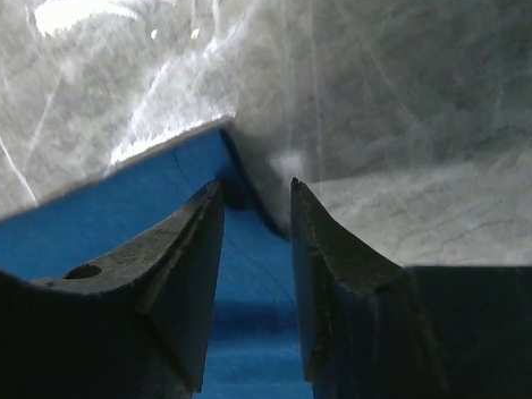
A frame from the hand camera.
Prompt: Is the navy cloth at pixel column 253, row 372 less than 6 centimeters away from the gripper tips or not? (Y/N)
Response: N.

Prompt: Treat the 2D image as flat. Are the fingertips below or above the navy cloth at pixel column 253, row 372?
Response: Above.

